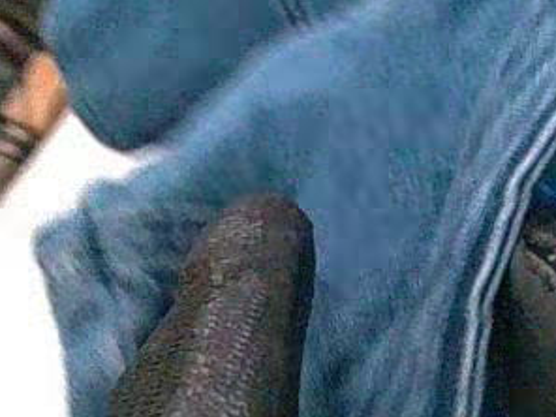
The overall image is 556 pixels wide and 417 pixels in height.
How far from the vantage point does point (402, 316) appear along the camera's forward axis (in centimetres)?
8.4

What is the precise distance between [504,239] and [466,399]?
0.016m

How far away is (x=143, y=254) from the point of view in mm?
127

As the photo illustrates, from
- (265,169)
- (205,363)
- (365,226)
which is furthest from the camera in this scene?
(265,169)

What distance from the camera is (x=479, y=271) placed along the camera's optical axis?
0.075m

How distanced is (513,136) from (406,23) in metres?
0.046

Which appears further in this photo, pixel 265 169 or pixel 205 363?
pixel 265 169

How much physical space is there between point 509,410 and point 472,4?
0.063 meters

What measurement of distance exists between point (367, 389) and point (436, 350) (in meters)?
0.011

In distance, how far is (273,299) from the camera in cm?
7.2

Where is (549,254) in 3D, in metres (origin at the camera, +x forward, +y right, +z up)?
(0.071, 0.026, -0.004)

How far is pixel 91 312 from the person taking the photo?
12.7cm

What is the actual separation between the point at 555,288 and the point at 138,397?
38mm

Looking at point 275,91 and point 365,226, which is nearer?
point 365,226

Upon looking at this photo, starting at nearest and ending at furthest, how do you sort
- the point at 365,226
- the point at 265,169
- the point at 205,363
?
the point at 205,363 → the point at 365,226 → the point at 265,169

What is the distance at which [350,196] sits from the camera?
0.352 ft

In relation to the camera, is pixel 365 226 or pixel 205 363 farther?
pixel 365 226

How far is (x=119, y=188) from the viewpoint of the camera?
0.452ft

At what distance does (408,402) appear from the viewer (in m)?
0.077

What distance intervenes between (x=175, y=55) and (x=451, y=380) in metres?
0.228

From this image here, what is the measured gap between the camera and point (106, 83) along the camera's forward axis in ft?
0.952

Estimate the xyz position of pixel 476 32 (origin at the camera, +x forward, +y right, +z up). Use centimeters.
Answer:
(10.5, 2.8, 2.5)

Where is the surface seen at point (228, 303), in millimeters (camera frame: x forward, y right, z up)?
(71, -4, -9)
